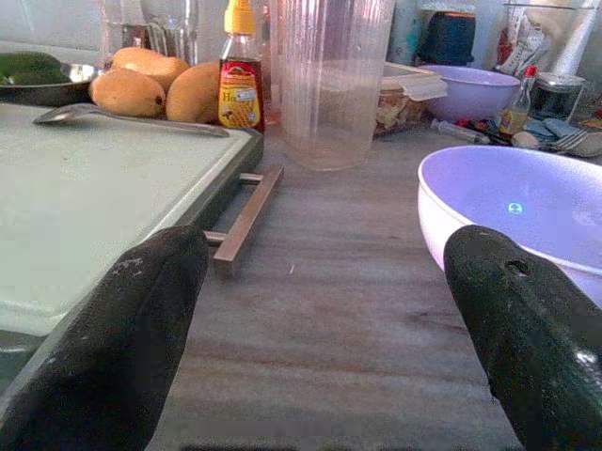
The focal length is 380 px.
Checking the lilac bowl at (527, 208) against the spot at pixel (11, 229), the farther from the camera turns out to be the lilac bowl at (527, 208).
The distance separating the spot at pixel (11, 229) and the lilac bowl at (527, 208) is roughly 29.7cm.
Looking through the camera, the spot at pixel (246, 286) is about 20.2cm away.
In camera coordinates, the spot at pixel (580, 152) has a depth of 43.9cm.
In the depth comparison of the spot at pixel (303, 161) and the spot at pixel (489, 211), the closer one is the spot at pixel (489, 211).
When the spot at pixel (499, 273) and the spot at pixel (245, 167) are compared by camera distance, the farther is the spot at pixel (245, 167).
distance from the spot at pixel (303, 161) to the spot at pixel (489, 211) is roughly 16.6cm
